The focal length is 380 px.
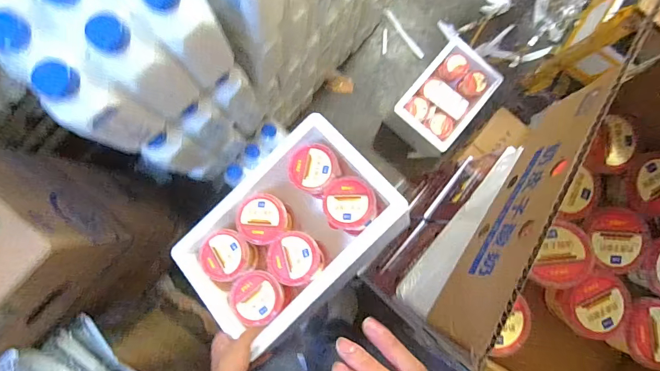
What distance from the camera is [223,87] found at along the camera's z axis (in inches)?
24.02

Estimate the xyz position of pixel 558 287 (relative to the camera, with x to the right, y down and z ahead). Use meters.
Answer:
(0.286, 0.127, 0.475)

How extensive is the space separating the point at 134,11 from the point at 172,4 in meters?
0.047

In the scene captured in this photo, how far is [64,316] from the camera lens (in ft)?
2.343

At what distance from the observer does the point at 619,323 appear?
48.2cm

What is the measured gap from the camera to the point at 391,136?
1.431 metres

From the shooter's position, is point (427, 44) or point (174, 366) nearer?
point (174, 366)

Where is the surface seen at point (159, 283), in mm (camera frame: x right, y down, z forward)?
(-583, 335, 1279)

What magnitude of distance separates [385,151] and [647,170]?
0.958 m

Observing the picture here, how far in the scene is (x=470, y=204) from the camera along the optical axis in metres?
0.723

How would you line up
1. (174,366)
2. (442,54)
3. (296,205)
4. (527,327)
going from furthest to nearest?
(442,54) → (174,366) → (296,205) → (527,327)

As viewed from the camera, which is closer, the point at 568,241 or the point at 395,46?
the point at 568,241

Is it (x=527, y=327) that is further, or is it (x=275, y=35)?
(x=275, y=35)

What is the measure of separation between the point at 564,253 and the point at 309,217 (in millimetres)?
456

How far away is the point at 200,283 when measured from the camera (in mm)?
621

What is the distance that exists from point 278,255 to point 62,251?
30.7cm

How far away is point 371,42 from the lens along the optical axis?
4.730 ft

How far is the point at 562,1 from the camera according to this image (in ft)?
4.785

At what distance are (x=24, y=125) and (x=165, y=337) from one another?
668 mm

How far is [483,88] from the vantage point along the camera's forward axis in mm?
1302

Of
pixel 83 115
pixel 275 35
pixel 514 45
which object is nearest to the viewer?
pixel 83 115

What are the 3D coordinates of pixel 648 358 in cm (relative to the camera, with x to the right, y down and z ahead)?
(39.8, 21.7, 47.6)

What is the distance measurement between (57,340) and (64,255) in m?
0.302
